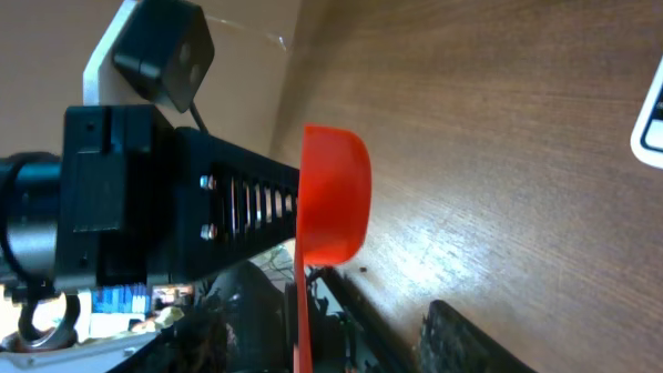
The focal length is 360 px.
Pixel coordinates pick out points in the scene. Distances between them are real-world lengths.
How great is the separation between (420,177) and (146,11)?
0.882ft

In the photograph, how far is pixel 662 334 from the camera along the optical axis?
176 millimetres

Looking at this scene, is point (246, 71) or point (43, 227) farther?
point (246, 71)

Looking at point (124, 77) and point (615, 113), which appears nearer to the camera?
point (124, 77)

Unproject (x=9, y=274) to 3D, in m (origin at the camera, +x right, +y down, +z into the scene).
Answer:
(-0.122, 0.033, 0.134)

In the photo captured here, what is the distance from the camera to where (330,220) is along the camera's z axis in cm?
13.4

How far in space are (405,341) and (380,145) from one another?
0.700 feet

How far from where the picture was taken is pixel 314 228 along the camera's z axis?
0.133 m

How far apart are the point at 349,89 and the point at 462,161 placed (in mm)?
259

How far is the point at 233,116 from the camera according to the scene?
82.9 centimetres

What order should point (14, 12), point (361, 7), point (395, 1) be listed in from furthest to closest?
point (14, 12) > point (361, 7) > point (395, 1)

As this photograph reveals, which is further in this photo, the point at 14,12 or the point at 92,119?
the point at 14,12

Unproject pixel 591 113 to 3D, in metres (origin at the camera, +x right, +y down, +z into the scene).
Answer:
(0.158, -0.044, 0.217)

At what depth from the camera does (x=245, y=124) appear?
33.21 inches

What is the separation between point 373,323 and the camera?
0.400 metres

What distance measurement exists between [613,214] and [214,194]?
21.3 centimetres

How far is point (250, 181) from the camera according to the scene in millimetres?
160

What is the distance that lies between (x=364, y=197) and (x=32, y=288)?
0.451 ft

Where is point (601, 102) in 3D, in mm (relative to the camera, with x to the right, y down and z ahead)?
(161, -50, 212)

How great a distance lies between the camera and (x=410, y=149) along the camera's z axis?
0.373m

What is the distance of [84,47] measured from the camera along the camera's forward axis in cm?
68.2

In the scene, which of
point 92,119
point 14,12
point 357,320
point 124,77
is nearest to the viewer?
point 92,119

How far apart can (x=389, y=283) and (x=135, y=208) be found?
300 millimetres
